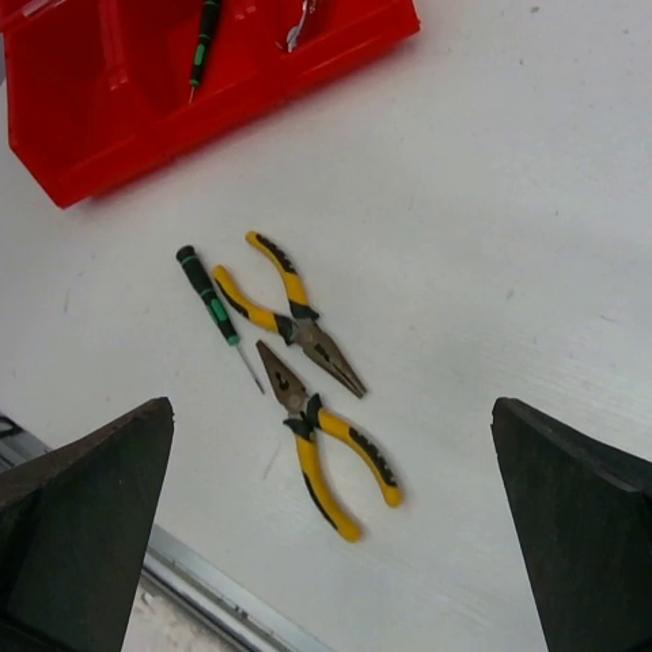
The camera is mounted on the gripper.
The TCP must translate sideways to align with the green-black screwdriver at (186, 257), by 5 in to the left.
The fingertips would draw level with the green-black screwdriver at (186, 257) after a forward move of 10 in.
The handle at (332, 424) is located 9 in from the end effector's fingertips.
